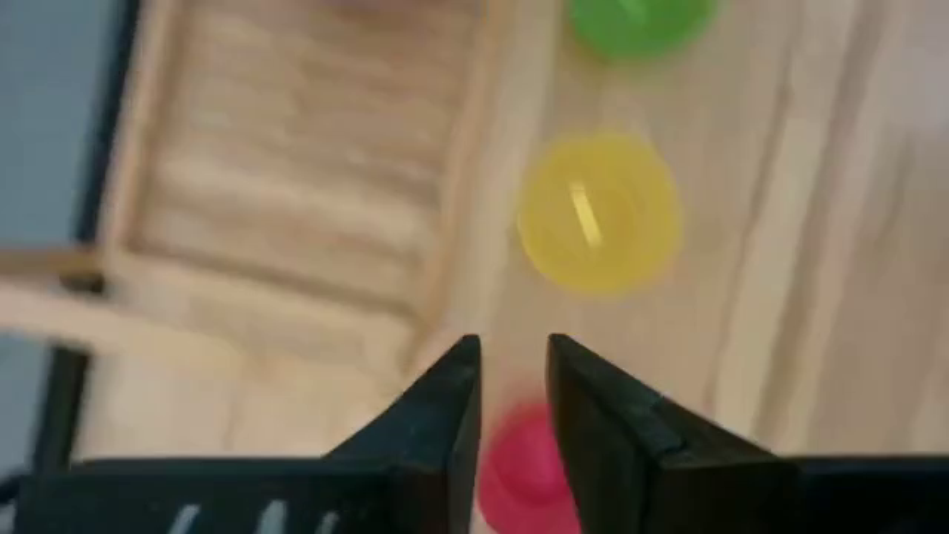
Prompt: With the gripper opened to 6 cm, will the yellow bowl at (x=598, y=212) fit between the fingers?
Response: No

